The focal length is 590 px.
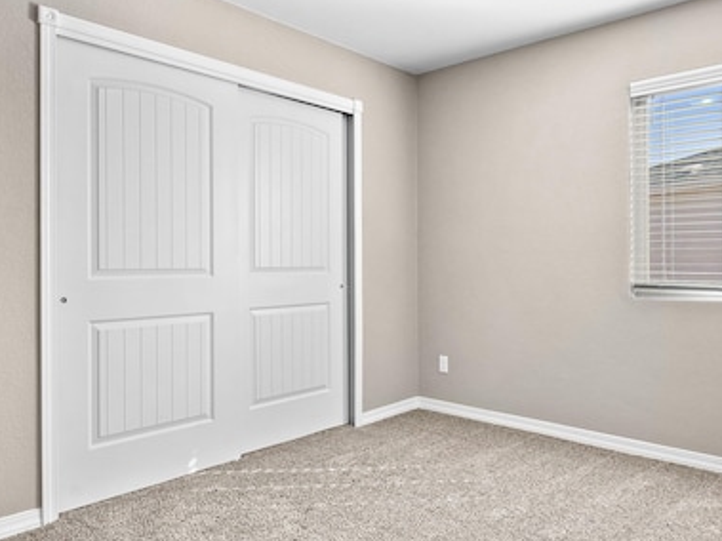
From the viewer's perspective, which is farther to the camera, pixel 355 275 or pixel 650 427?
pixel 355 275

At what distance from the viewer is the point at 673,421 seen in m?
3.11

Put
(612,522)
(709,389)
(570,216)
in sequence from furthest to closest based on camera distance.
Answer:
(570,216) → (709,389) → (612,522)

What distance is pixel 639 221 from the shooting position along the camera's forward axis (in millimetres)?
3262

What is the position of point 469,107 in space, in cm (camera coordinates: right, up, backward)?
(76, 113, -401)

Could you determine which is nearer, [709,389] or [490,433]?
[709,389]

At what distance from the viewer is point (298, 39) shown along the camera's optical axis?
355 centimetres

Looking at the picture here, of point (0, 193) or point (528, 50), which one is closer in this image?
point (0, 193)

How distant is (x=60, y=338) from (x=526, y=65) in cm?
302

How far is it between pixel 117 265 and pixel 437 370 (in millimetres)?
2347

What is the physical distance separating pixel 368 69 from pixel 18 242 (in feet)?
7.97

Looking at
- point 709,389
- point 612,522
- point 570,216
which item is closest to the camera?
point 612,522

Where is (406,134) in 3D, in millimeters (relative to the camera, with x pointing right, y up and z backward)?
(343, 996, -4282)

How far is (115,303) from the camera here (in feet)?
9.23

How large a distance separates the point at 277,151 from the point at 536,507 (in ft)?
7.69

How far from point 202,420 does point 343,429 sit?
1010mm

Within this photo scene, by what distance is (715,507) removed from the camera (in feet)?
8.31

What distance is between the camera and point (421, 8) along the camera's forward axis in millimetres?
3184

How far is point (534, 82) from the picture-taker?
365 cm

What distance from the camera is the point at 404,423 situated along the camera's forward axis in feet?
13.0

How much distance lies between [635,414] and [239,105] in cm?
280

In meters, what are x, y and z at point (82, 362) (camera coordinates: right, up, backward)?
(-1.22, -0.41, -2.72)

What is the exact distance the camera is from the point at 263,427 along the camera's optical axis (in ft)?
11.4
